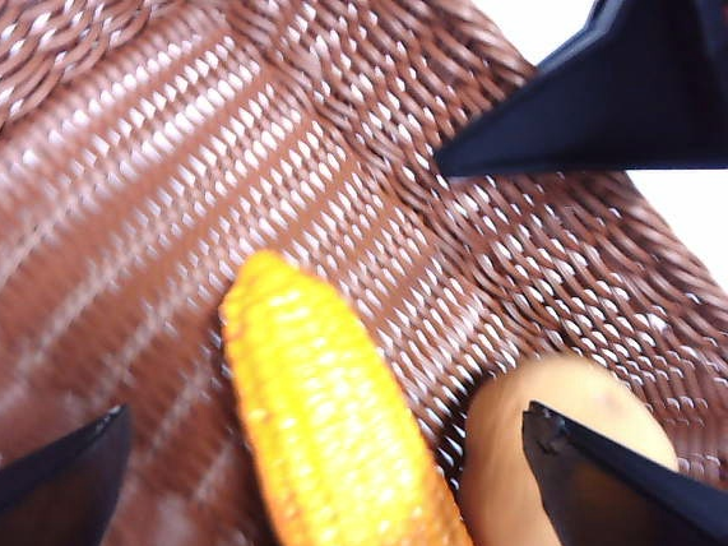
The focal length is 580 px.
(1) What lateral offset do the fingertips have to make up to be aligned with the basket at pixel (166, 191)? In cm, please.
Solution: left by 5.5cm
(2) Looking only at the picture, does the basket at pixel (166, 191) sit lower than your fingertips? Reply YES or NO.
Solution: NO
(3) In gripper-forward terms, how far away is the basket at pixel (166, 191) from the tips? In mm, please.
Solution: 83mm
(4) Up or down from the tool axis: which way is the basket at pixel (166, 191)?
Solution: up
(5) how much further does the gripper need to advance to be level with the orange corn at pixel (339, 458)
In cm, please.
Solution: 1.4cm
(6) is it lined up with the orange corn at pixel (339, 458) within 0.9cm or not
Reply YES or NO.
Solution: NO
